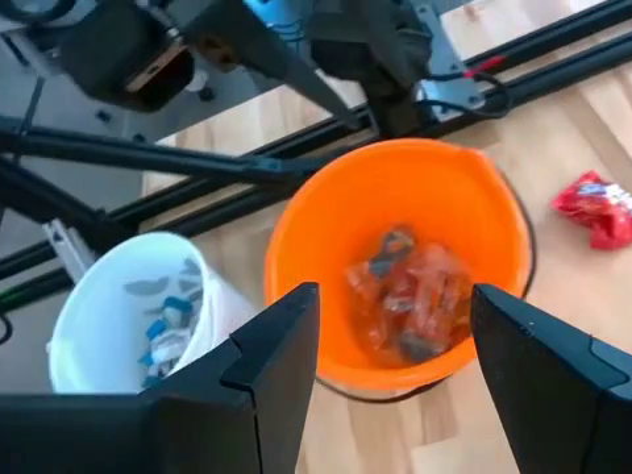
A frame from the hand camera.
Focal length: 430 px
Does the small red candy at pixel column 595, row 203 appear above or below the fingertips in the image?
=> above
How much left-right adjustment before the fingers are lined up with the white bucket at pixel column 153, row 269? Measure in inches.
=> 8.2 to the left
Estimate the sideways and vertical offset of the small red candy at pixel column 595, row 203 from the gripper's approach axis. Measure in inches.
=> 6.9 to the right / 1.6 down
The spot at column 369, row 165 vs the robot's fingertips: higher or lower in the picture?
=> higher
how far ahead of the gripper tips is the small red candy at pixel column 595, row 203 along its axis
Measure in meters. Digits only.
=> 0.237
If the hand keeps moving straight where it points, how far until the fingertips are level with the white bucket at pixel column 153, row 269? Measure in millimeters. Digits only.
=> 264
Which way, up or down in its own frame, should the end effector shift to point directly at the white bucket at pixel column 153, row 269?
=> down
